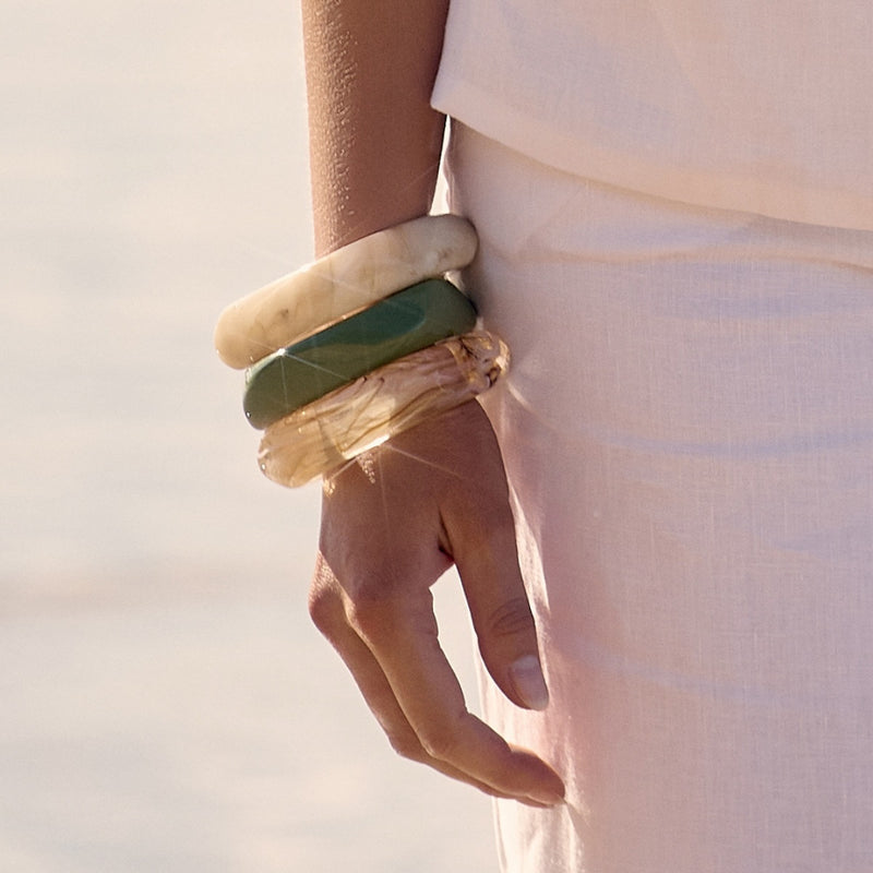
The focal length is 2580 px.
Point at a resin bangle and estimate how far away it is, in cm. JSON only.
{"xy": [342, 285], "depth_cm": 79.9}
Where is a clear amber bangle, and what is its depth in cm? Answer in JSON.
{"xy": [380, 407], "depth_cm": 79.6}
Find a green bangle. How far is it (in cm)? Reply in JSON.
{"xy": [354, 349], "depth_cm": 79.8}
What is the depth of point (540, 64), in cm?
77.1
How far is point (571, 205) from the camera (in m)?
0.769
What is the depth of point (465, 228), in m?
0.801
